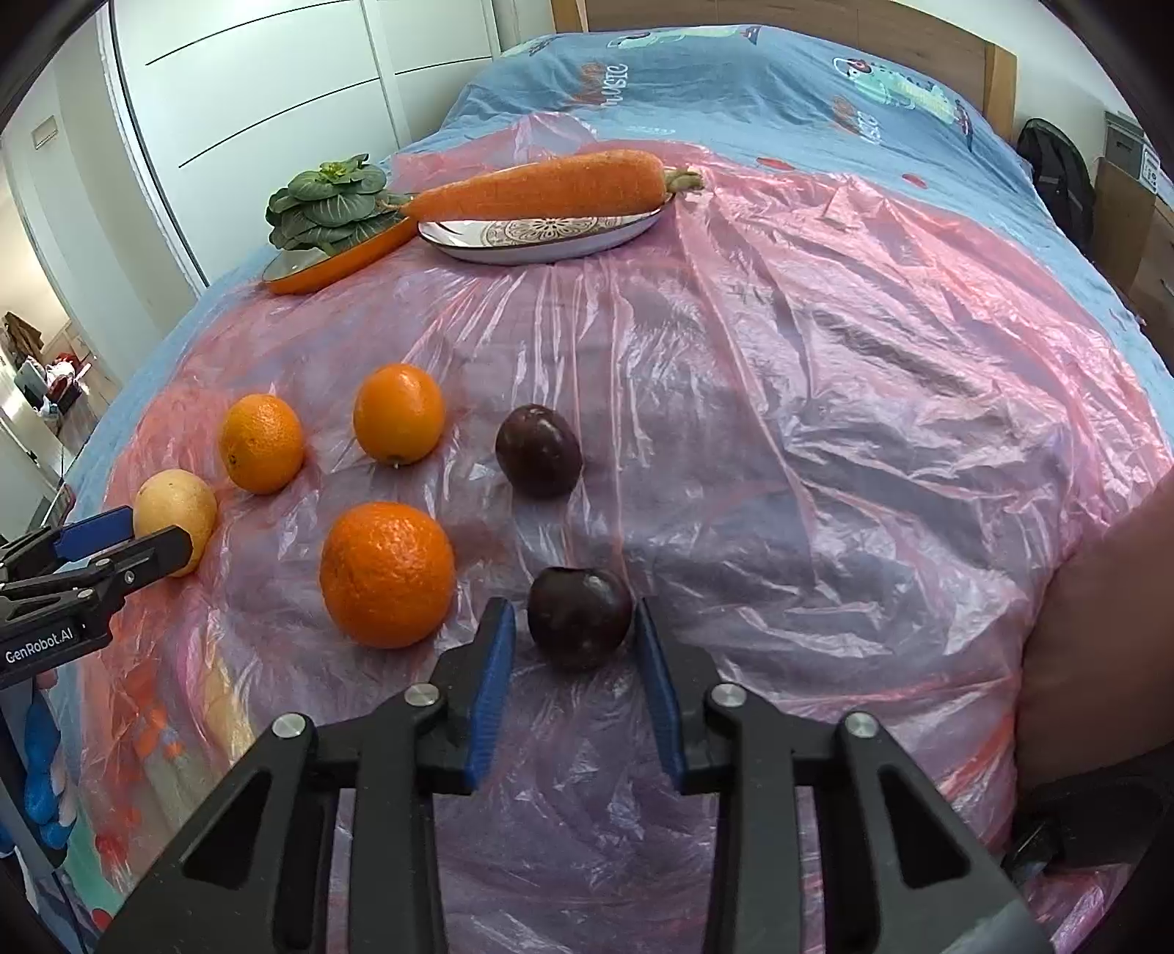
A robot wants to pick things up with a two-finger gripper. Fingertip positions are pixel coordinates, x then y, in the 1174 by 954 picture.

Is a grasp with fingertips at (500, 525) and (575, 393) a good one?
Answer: Yes

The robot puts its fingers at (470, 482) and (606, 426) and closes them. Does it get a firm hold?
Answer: Yes

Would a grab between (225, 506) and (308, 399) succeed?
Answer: Yes

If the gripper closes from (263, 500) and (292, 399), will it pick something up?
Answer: Yes

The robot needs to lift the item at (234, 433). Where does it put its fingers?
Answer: [[219, 502], [313, 401]]

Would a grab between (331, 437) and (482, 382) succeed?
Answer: Yes

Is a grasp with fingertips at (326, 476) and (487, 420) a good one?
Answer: No

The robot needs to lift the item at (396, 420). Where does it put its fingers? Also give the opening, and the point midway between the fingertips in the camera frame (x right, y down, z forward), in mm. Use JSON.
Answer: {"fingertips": [[340, 467], [462, 375]], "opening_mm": 60, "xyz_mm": [-66, -28, 164]}

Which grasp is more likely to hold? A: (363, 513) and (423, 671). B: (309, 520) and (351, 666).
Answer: A

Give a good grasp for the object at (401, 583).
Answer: [[337, 669], [448, 495]]

